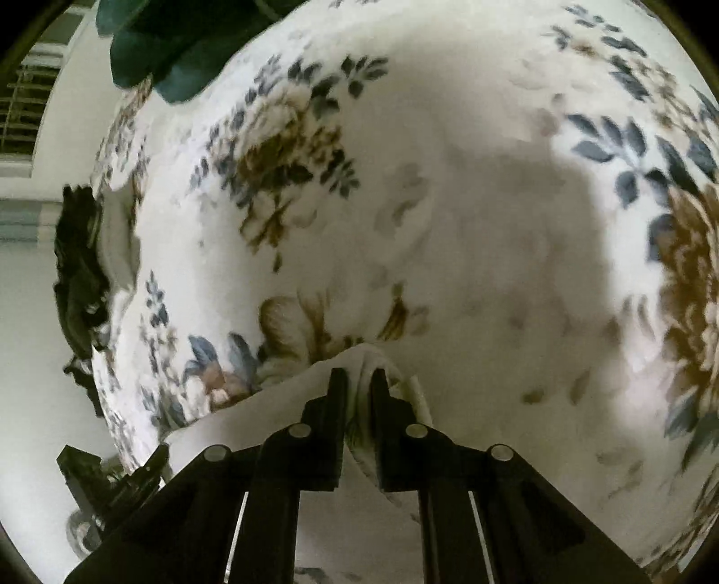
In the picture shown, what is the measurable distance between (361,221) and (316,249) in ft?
0.129

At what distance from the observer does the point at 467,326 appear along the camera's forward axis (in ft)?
0.498

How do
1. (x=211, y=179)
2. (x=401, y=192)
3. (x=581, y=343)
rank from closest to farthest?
(x=581, y=343), (x=401, y=192), (x=211, y=179)

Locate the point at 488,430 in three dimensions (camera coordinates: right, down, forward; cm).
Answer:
(7.8, 7.6, 14.2)

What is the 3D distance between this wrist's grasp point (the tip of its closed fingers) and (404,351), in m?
0.048

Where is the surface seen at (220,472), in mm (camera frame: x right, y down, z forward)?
(-37, 45, 57)

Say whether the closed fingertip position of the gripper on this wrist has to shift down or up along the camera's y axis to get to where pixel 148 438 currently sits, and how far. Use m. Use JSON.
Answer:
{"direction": "down", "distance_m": 0.216}

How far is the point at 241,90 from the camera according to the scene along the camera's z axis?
0.794 ft

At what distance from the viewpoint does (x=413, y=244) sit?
0.545 ft

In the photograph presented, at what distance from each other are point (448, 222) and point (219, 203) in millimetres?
226

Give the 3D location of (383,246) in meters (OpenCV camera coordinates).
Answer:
(0.016, -0.037, 0.175)

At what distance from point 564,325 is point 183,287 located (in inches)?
13.87

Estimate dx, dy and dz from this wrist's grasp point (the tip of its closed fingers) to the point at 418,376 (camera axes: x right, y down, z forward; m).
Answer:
(0.035, 0.007, 0.034)

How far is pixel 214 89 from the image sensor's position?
0.879 feet

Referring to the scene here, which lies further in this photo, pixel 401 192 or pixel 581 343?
pixel 401 192

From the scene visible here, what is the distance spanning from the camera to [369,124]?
0.579 ft

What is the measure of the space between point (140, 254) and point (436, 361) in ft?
1.431

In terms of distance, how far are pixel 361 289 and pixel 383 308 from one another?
1.9 cm

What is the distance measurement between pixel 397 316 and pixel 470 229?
0.227ft

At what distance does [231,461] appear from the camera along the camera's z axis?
0.208ft

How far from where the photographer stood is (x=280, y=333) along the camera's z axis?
21.3 centimetres

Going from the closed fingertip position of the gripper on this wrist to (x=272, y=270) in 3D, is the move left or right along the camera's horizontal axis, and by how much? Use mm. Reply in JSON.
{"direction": "left", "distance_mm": 72}

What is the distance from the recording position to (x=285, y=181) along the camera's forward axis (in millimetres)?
212

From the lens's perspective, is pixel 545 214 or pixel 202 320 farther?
pixel 202 320

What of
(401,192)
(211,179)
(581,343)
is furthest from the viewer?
(211,179)

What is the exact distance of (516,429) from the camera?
13.5 centimetres

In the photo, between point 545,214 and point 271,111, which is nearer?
point 545,214
